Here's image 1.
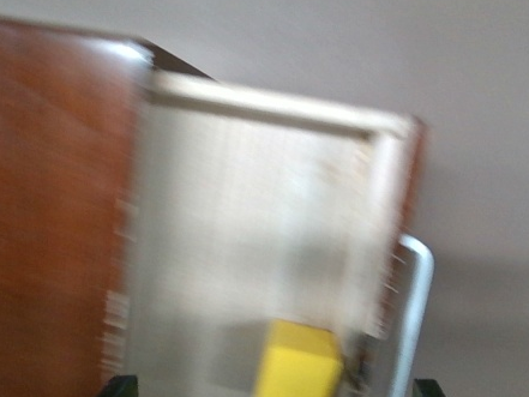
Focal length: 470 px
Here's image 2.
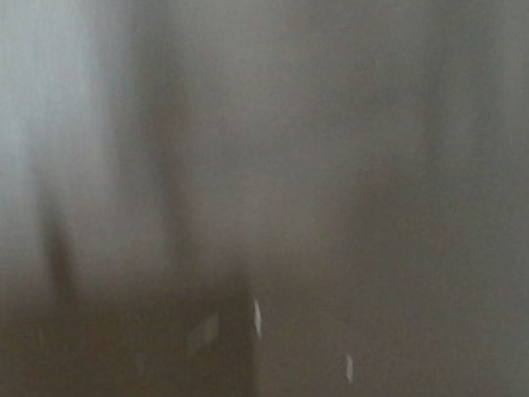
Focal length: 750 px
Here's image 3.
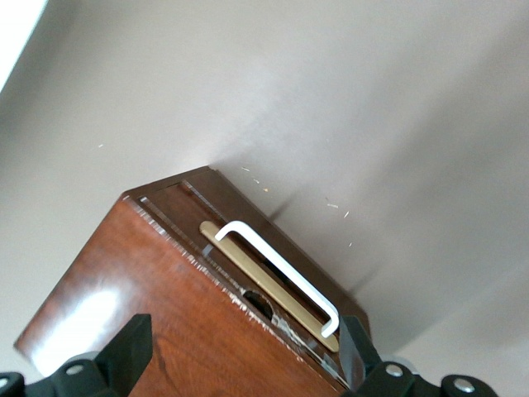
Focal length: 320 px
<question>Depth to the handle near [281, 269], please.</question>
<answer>33.7 centimetres</answer>
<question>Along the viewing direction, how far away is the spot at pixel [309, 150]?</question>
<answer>46.2 centimetres</answer>
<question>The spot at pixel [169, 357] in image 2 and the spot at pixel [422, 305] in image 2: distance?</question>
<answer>10.8 centimetres</answer>
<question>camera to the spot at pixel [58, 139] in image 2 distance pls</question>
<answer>27.6 centimetres</answer>
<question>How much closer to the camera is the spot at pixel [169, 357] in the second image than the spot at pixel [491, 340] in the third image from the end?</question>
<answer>15.3 centimetres</answer>
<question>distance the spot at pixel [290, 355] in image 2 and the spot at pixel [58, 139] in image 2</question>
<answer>13.0 centimetres</answer>
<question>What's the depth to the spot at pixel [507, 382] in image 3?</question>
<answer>47.7 centimetres</answer>
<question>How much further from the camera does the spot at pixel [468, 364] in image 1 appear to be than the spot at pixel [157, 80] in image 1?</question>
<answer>18.4 centimetres</answer>
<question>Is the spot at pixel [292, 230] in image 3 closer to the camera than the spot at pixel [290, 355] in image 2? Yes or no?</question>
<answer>no</answer>
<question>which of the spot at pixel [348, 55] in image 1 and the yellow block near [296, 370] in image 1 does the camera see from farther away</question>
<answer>the spot at pixel [348, 55] in image 1</answer>
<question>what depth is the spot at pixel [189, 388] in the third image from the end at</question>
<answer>36.8 centimetres</answer>
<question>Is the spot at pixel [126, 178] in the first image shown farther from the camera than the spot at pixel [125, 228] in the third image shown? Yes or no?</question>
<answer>no</answer>
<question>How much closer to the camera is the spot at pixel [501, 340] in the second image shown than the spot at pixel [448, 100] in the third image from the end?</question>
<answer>11.6 centimetres</answer>
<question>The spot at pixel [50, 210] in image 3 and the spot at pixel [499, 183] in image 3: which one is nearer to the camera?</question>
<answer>the spot at pixel [499, 183] in image 3</answer>
